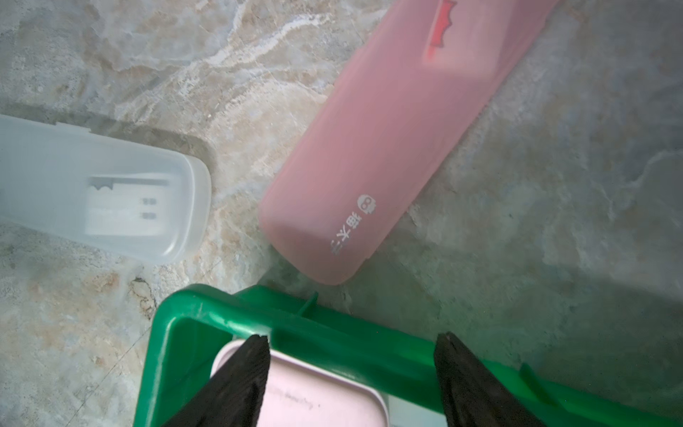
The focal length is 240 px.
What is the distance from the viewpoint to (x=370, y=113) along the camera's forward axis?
148 millimetres

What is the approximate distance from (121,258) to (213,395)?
6.78 inches

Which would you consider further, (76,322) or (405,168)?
(76,322)

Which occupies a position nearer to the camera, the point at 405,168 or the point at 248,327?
the point at 248,327

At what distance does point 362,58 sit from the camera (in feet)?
0.486

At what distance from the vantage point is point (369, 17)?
5.87 inches

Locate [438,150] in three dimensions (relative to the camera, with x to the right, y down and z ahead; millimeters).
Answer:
(57, -34, 144)

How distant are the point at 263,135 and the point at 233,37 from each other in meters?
0.066

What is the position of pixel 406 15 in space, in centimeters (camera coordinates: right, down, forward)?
(3.8, -10.9, 14.2)

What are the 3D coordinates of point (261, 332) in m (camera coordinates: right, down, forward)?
(-0.037, 0.052, 0.110)

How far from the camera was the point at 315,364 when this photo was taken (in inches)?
4.12

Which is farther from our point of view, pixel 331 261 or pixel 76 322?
pixel 76 322

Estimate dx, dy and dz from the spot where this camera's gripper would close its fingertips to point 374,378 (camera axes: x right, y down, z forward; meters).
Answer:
(0.012, 0.014, 0.004)

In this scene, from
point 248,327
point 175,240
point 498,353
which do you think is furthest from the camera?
point 175,240

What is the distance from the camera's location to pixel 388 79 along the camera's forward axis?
5.72 inches

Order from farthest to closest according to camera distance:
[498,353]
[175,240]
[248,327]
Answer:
[175,240] > [498,353] > [248,327]

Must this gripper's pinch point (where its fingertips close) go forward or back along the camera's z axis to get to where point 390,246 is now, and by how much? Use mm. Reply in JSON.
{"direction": "forward", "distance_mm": 56}

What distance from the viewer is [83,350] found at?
187 millimetres

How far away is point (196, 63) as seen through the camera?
0.166 metres

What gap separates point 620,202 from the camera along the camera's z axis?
134 mm

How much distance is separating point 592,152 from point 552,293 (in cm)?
7.8

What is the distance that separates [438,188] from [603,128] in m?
0.093

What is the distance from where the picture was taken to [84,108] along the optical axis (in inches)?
6.99

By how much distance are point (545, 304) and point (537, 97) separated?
0.366ft

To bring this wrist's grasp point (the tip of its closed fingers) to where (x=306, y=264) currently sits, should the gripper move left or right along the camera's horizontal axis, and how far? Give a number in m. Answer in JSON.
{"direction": "left", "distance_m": 0.024}

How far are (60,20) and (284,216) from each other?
0.221 m

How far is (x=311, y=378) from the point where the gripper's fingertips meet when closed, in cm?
3.5
